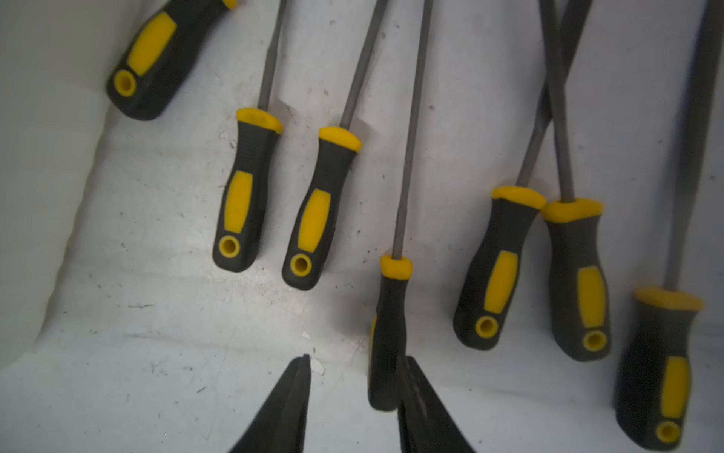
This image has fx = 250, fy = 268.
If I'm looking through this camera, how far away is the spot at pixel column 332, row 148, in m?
0.096 metres
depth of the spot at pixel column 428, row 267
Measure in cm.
11.2 centimetres
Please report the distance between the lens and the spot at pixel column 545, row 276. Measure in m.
0.109 metres
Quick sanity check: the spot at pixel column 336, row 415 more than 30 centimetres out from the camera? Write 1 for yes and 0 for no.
0
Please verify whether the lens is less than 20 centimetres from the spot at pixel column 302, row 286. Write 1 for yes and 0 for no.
1
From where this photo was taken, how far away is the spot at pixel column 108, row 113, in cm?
11.1 centimetres
